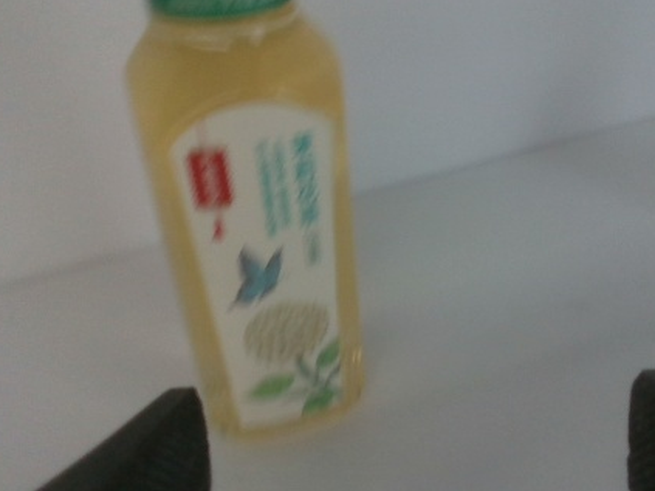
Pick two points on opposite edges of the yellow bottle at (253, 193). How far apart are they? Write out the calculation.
Real size: about 6.0 cm
Edges: (159, 213), (347, 175)
Size in the image = sqrt((347 - 159)^2 + (213 - 175)^2) = 192 px
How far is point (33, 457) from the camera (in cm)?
27.1
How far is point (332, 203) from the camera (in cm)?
22.8
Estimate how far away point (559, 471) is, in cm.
25.2
